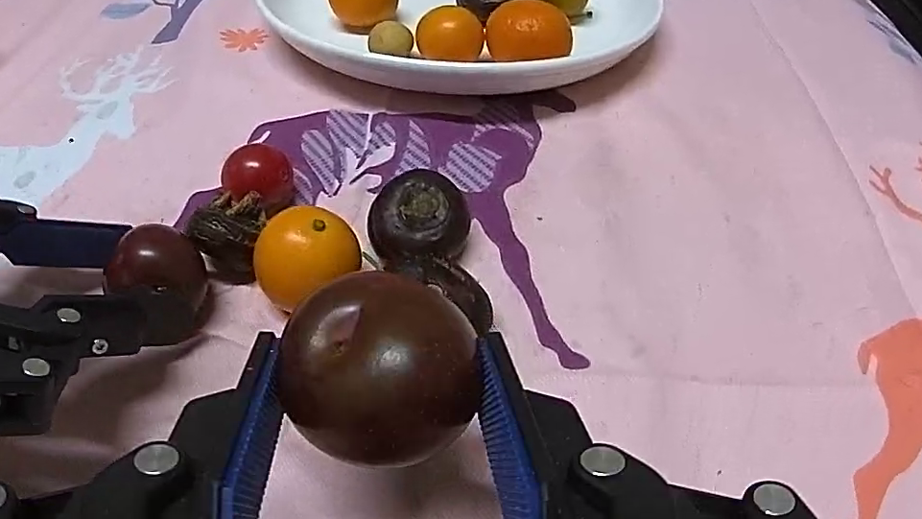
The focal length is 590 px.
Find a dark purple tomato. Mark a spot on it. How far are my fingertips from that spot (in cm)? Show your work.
Where the fingertips would meet: pixel (386, 362), depth ≈ 12.9 cm
Dark purple tomato: pixel (379, 367), depth ≈ 10.2 cm
Forward = object depth − fingertip depth = 10.2 − 12.9 = -2.7 cm
Right of the fingertips ≈ -0.2 cm
Down from the fingertips ≈ -0.7 cm
Distance = √(forward² + right² + down²) = √((-2.7)² + (-0.2)² + (-0.7)²) = 2.8 cm
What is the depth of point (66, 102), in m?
0.333
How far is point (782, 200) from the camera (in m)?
0.228
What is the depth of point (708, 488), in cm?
14.3
